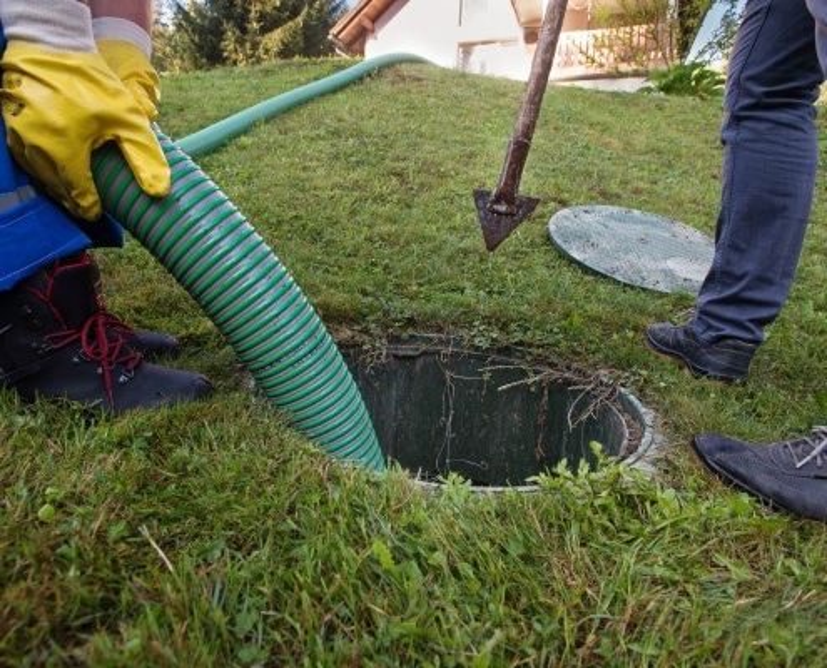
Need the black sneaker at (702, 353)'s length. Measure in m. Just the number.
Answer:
0.24
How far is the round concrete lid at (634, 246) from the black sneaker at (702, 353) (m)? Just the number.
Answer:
0.96
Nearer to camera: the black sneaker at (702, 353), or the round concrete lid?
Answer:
black sneaker
